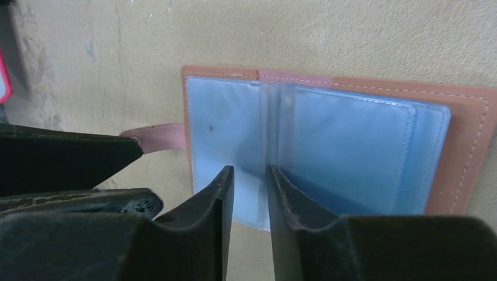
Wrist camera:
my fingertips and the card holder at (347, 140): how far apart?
5.8 cm
